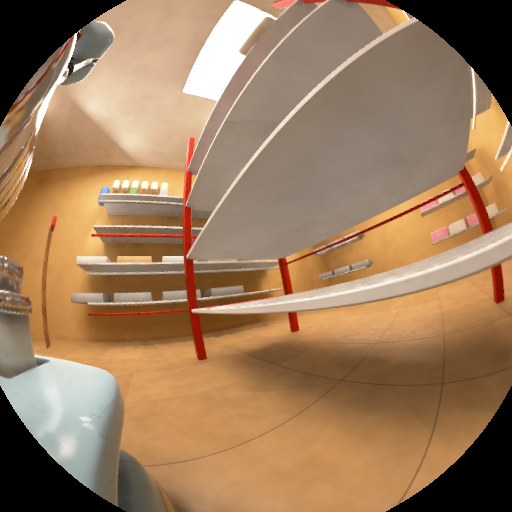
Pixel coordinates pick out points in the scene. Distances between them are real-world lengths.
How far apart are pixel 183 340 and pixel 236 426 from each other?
6.027ft

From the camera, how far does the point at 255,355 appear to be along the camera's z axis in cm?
111.6

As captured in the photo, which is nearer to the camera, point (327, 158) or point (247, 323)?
point (327, 158)

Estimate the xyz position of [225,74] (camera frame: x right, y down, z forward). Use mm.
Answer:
(-379, -2258, 1268)

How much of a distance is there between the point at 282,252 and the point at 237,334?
1215 millimetres

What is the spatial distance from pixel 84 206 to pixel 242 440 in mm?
3379

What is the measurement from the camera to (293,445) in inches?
9.49

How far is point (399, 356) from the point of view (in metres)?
0.49

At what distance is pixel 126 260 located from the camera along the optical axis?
1656 millimetres

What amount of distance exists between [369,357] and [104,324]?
2.82 metres

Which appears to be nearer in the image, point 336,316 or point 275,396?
point 275,396

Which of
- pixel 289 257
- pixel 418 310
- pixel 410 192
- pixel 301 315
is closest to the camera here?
pixel 410 192

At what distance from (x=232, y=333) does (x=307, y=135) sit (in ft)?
7.47

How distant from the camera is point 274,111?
0.67 metres

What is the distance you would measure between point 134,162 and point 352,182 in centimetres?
345.8

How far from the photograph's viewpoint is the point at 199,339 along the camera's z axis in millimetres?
1145

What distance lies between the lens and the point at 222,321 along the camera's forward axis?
2.54 meters

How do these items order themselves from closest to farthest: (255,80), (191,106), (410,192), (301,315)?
(255,80) < (410,192) < (191,106) < (301,315)

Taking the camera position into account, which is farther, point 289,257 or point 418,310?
point 289,257

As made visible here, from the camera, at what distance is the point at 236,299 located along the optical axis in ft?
9.12

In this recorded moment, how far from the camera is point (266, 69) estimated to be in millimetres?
426

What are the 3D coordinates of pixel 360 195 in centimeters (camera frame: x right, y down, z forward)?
(52.2, -30.2, 71.8)

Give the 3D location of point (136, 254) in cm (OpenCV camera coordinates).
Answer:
(-175.4, -2.2, 211.9)
